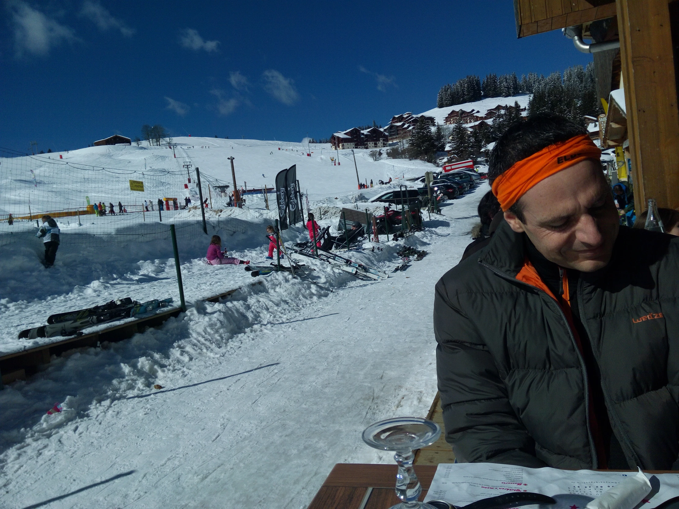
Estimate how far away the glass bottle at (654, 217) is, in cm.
321.5
